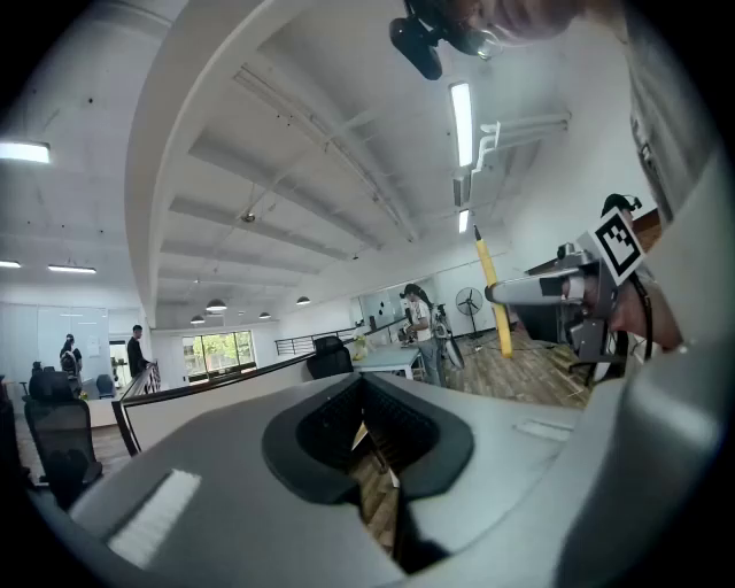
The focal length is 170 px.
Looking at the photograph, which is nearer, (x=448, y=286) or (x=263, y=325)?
(x=448, y=286)

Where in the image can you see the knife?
[502, 329]

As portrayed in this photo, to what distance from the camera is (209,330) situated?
5006 mm

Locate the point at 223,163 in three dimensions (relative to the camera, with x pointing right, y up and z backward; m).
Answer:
(-1.912, 1.743, -1.608)

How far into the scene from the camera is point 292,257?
5.633 m

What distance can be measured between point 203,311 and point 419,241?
8.159 m

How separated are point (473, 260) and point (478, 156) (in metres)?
3.721

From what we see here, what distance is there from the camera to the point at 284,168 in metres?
2.236

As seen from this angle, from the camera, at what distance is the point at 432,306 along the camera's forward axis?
2.101 meters

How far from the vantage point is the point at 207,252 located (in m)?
3.543

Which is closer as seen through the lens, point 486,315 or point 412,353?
point 412,353

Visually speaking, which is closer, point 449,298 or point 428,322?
point 428,322

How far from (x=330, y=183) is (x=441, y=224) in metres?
3.714

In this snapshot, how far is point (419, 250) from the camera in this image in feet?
18.157

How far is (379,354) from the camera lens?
2.210 metres

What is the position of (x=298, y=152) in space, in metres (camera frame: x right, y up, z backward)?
(-0.983, 2.054, -2.024)

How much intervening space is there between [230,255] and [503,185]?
7008mm

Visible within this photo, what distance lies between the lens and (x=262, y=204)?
2.905m
